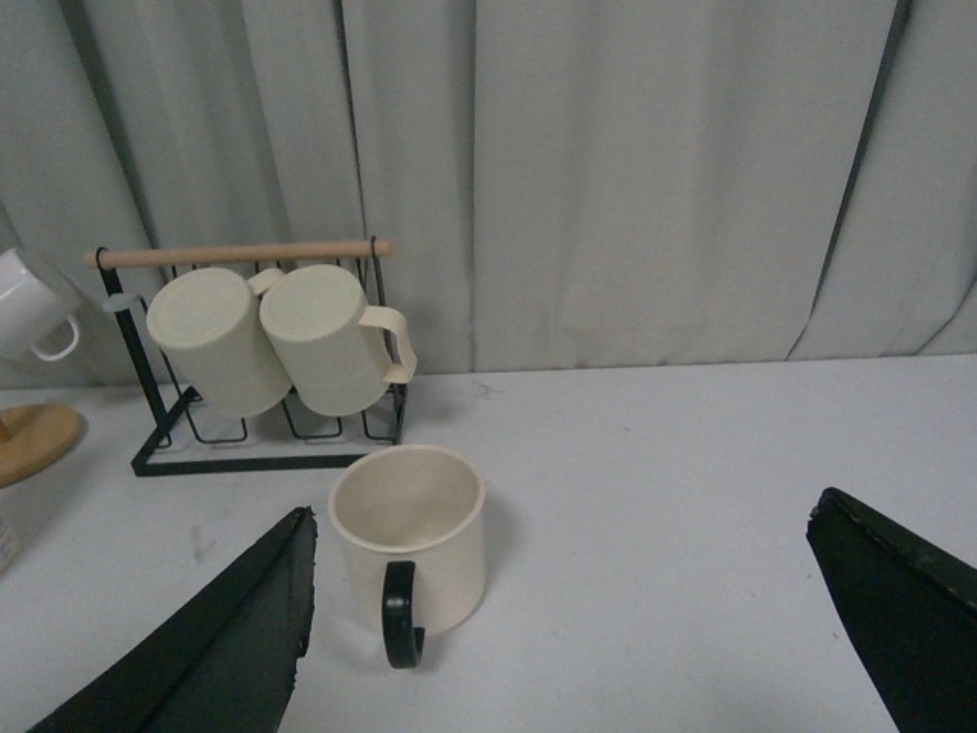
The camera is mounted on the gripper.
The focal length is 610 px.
If I tell someone standing where the camera is to look left of the white mug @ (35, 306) to find the cup, is that correct advice?
[A] no
[B] yes
Answer:
[A]
If a wiper moved rightward across the whole photo, which would it pass later, the cup or the white mug?
[A] the cup
[B] the white mug
Answer:
[A]
